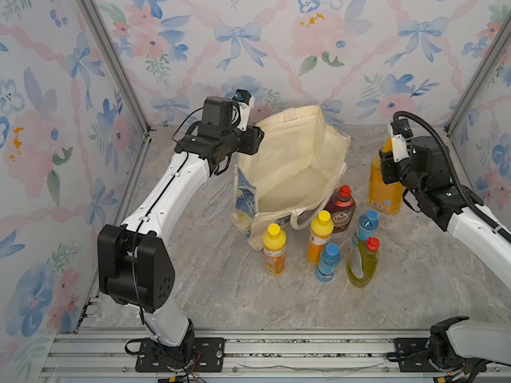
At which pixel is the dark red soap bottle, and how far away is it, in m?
(341, 210), 0.872 m
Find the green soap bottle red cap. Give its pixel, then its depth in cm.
(362, 263), 78.2 cm
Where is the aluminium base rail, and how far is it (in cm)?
(262, 366), 74.9 cm
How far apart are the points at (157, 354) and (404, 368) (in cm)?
55.9
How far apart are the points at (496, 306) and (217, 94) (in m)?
1.055
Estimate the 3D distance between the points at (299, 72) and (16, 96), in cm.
76.5
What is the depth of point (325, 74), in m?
1.095
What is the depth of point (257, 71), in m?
1.078
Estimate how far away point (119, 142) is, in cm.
110.6
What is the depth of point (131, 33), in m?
0.975
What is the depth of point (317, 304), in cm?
83.6
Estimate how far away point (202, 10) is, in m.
0.934
